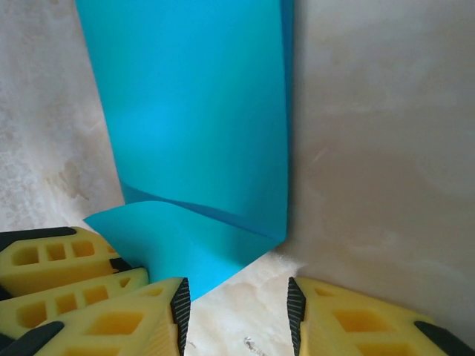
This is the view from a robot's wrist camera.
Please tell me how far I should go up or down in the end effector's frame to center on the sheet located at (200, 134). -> 4.3 centimetres up
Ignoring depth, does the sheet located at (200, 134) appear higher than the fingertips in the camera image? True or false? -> true
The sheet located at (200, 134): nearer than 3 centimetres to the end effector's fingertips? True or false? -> false
